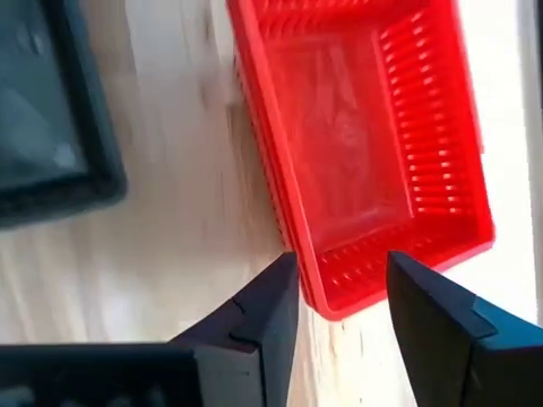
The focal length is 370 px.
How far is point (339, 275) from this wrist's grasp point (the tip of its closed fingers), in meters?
0.089

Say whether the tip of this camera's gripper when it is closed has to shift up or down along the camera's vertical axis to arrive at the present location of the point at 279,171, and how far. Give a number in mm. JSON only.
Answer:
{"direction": "up", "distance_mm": 32}

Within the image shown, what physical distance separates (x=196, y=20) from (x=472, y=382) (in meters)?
0.213

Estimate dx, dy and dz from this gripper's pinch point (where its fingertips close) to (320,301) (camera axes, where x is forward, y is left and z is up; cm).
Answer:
(5.2, 0.0, -2.4)

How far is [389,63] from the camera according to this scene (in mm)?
225

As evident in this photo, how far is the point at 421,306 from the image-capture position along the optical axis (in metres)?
0.077

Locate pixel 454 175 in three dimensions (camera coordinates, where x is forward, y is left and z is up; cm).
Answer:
(20.6, -10.8, 1.6)

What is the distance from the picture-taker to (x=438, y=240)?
0.203m

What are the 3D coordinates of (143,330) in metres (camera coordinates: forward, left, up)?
(0.204, 0.068, -0.068)

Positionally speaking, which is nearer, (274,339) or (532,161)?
(274,339)

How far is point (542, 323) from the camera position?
30.6cm

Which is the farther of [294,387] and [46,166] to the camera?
[294,387]

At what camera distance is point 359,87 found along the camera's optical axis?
23.4 cm

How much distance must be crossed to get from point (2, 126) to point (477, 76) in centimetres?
30.8

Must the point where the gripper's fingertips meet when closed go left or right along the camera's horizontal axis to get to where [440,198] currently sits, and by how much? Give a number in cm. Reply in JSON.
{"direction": "right", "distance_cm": 8.3}

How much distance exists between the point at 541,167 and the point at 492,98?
8.3cm

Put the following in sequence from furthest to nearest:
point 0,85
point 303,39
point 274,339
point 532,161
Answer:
point 532,161
point 303,39
point 0,85
point 274,339

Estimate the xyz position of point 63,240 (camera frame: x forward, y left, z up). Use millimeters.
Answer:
(192, 102, -18)

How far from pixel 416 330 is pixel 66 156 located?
179 mm

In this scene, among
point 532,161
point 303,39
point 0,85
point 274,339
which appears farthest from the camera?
point 532,161

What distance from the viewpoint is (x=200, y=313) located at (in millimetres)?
213

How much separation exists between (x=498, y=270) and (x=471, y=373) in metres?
0.278

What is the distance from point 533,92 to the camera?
295mm

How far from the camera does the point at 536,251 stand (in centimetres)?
30.1

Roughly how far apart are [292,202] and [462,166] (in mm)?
111

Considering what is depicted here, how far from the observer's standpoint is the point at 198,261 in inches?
8.36

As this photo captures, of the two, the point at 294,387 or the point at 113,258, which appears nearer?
the point at 113,258
